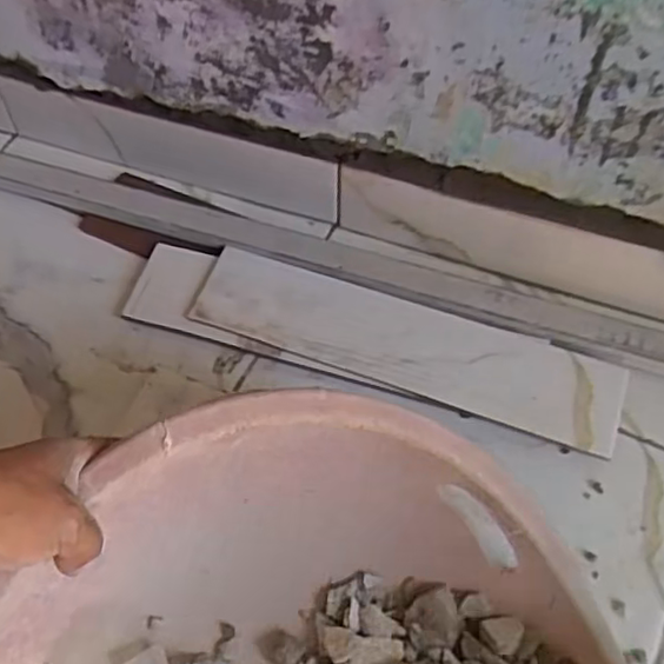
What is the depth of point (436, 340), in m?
0.690
